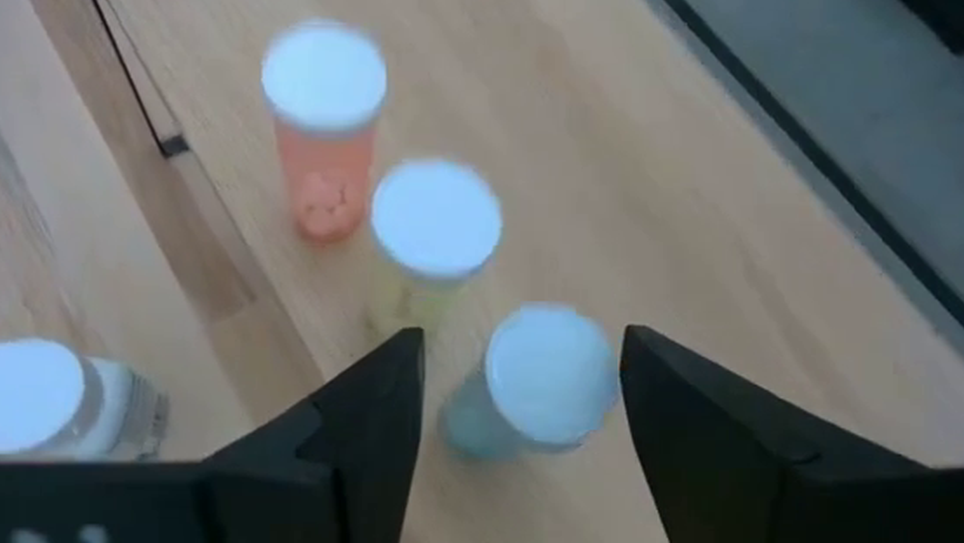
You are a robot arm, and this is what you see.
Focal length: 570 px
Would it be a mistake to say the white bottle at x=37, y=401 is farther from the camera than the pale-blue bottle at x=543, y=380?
no
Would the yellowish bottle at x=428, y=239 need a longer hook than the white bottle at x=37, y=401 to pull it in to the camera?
no
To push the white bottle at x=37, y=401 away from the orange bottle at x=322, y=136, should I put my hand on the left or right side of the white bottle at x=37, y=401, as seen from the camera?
right
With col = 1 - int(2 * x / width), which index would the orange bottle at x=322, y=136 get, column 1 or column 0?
column 1
